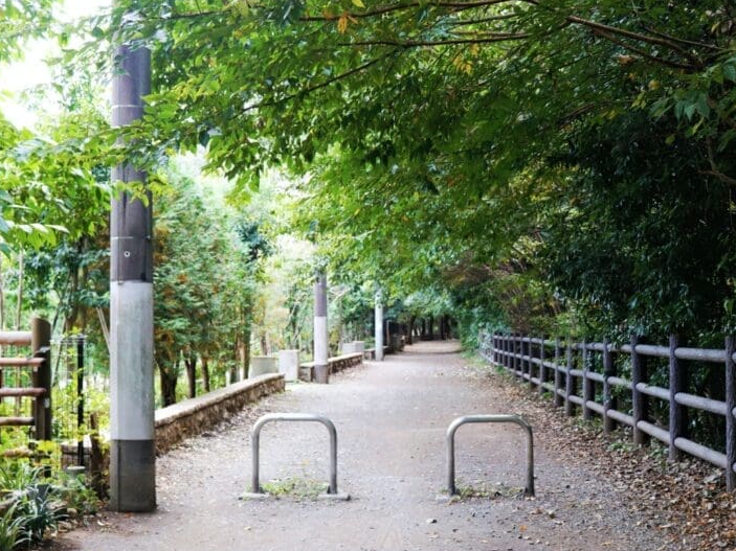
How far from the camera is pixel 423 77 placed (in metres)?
6.29

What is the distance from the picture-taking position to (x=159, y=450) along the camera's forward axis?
1059 centimetres

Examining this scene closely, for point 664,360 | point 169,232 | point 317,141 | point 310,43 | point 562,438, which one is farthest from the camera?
point 169,232

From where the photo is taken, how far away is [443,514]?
7.66 m

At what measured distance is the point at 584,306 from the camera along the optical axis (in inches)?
526

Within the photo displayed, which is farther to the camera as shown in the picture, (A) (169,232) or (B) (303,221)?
(A) (169,232)

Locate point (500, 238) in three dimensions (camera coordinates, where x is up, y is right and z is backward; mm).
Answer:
(508, 1847, -11552)

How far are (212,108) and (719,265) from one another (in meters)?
4.92

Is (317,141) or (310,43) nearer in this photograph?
(310,43)

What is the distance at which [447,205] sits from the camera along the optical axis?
1023cm

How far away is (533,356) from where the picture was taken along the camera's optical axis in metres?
20.1

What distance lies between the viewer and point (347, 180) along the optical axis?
7448mm

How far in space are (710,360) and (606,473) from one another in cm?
221

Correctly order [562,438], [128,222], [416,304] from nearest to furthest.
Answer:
[128,222] < [562,438] < [416,304]

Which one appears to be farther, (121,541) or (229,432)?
(229,432)

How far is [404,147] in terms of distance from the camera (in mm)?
6464

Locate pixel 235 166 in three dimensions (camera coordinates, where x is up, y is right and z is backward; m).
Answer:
(0.74, -0.90, -5.74)

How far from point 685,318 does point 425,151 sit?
4090mm

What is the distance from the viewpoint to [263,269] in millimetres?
23285

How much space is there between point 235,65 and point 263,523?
13.6ft

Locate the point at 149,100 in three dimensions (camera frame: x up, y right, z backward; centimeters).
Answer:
(121, -152, -588)

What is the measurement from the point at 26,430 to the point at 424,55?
5.12 meters

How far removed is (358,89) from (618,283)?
6.09 metres
